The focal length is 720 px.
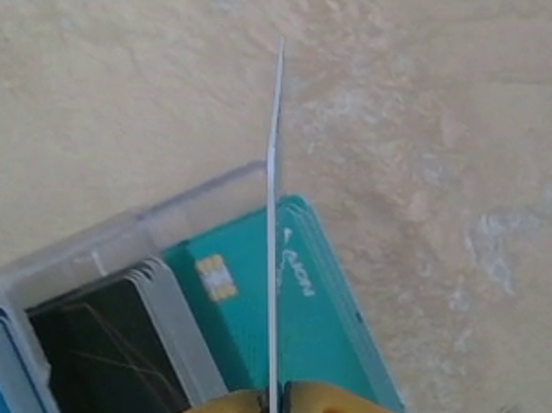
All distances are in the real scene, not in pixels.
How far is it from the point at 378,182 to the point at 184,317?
11.2 centimetres

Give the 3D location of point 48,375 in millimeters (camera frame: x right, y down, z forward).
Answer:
(-52, 39, 166)

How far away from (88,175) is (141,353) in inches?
2.99

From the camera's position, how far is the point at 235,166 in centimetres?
23.9

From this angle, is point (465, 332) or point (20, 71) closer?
point (20, 71)

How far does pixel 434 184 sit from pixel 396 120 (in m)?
0.027

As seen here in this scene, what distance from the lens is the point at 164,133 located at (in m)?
0.232

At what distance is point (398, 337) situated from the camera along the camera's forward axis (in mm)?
253

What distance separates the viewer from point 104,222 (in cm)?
22.3

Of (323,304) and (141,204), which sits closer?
(323,304)

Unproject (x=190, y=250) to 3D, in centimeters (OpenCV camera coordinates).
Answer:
(-2.1, 1.1, 17.8)

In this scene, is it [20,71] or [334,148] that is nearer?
[20,71]

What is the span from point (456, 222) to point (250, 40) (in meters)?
0.100

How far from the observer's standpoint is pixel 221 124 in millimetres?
239

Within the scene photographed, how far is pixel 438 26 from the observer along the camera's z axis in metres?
0.271

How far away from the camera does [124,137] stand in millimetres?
228

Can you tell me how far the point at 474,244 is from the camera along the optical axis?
0.267 metres
